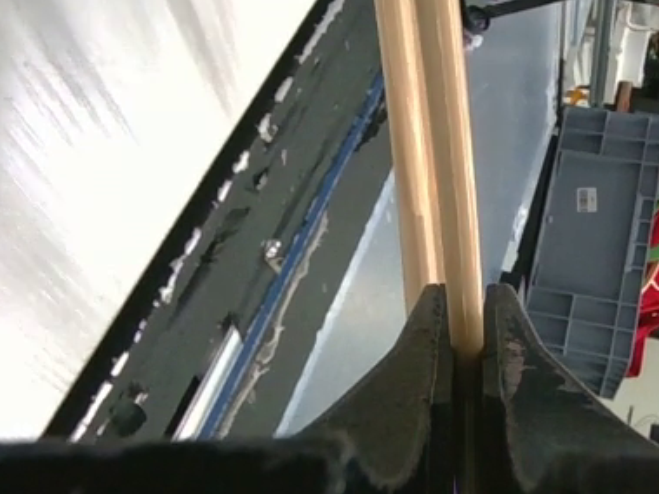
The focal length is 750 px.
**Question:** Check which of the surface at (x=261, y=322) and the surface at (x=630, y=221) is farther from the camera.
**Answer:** the surface at (x=630, y=221)

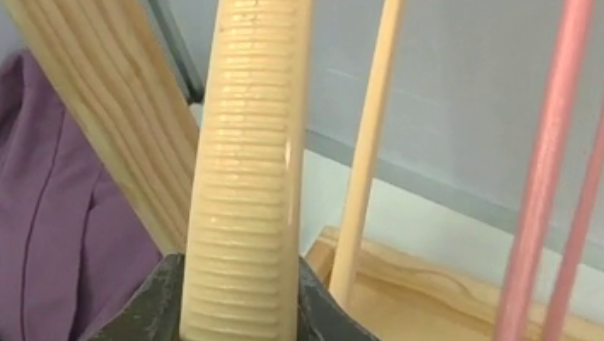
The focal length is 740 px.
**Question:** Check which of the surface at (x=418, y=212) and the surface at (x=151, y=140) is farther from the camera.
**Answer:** the surface at (x=418, y=212)

